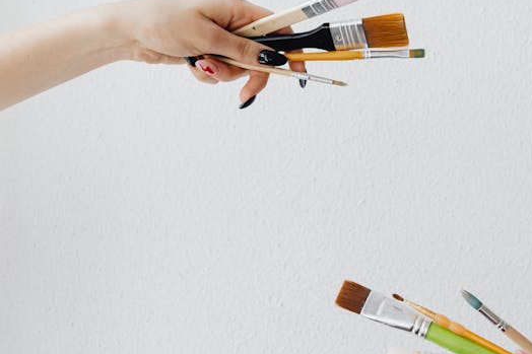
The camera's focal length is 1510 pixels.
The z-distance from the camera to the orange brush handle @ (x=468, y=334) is 104 cm.
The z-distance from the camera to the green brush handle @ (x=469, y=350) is 103 cm.
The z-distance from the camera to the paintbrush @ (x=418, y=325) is 102 cm.
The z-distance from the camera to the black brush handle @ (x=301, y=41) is 106 cm.
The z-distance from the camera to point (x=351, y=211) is 126 cm.
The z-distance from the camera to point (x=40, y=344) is 133 cm.
